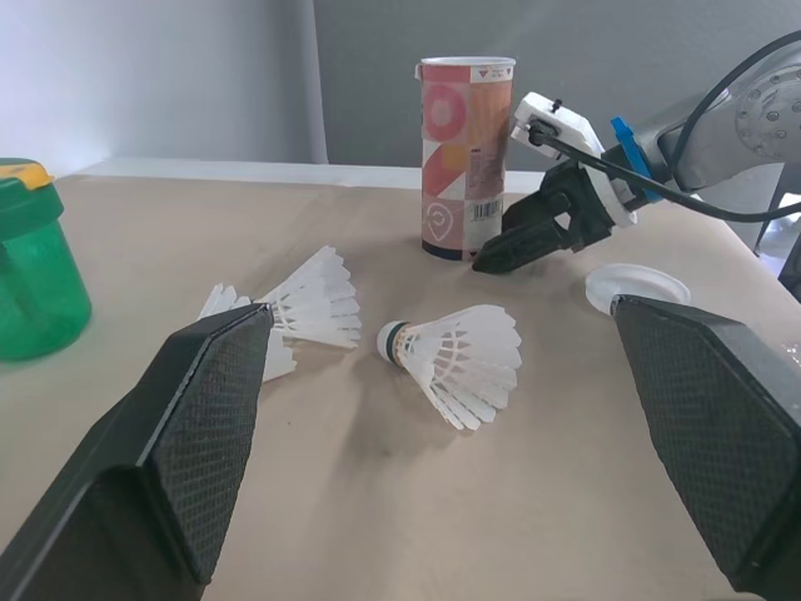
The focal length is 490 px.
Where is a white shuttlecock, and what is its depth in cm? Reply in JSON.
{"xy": [463, 356], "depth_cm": 26.6}
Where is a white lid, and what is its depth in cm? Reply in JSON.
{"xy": [618, 278], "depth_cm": 37.9}
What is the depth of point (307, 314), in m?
0.309
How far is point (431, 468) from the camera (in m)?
0.237
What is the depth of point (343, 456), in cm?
24.6
